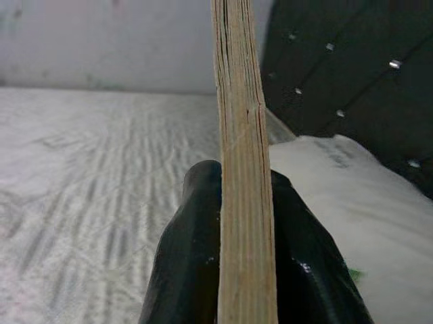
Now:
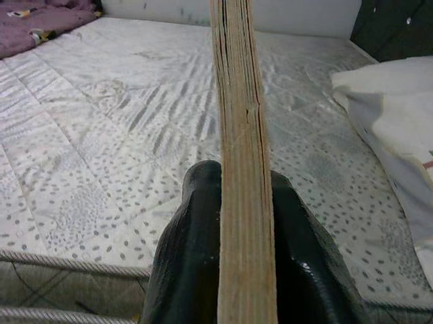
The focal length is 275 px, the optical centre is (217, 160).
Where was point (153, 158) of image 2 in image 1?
[49, 317]
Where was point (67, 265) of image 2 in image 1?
out of view
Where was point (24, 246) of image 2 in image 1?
out of view
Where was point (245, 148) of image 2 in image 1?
moved
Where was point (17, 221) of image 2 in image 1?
out of view
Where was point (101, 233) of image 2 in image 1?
out of view
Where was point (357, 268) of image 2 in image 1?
out of view
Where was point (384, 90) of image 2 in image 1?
hidden
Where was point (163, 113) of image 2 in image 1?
[65, 236]
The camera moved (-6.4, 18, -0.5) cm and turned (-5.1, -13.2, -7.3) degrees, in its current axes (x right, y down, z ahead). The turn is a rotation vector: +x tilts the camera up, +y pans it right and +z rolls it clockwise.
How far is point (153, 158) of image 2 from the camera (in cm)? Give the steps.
Same point in image 1: (49, 317)
Lens distortion: small
Without the rotation = (49, 317) rotated by (5.1, 13.2, 7.3) degrees = (117, 256)
Parallax in y = 256 - 158 = 98 px
Pixels from centre = 256 - 160 = 96 px
Depth = (focal length * move down - pixels from centre * move ahead) / parallax = (275 * 18 - 96 * (-0.5)) / 98 = (4950 - (-48)) / 98 = 4998 / 98 = 51.0 cm
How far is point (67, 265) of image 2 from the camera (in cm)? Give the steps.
Same point in image 1: out of view, so can't triangulate
Depth ≈ 33.1 cm
